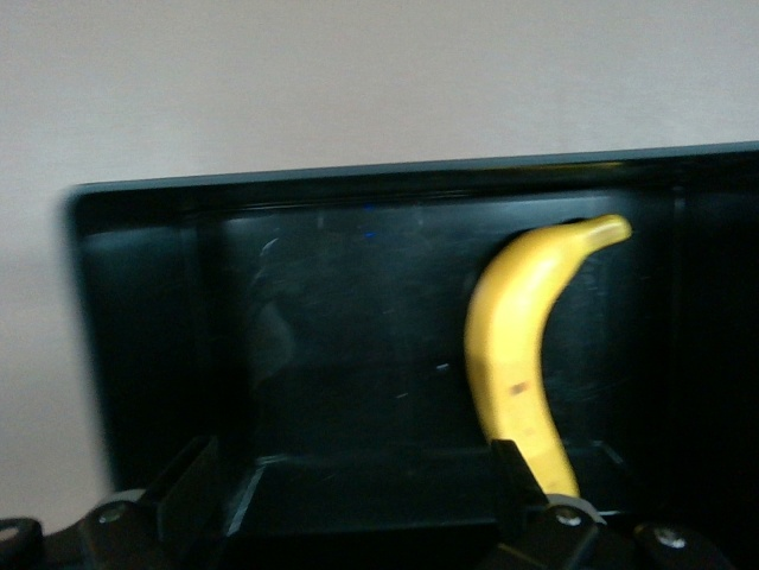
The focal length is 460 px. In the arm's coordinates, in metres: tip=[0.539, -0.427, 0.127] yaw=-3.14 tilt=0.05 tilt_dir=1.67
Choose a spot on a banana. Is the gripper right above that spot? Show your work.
Banana: at (523, 282)
Spot straight below the gripper: (366, 360)
Offset right in the image ~ 0.087 m
Offset up in the image ~ 0.053 m
Image right, in the arm's axes = (cos(yaw), sin(yaw)) = (cos(-3.14), sin(-3.14)) = (-1.000, -0.002)
Image up, in the arm's axes = (-sin(yaw), cos(yaw)) = (0.002, -1.000)
Move = offset right * image right + offset up * image up = 0.087 * (-1.000, -0.002) + 0.053 * (0.002, -1.000) = (-0.087, -0.053) m
New position = tip + move = (0.539, -0.427) + (-0.087, -0.053) = (0.452, -0.480) m
Length of the move = sqrt((-0.087)**2 + (-0.053)**2) = 0.102 m
Lined up (within 0.02 m)? 0.102 >= 0.02, so no
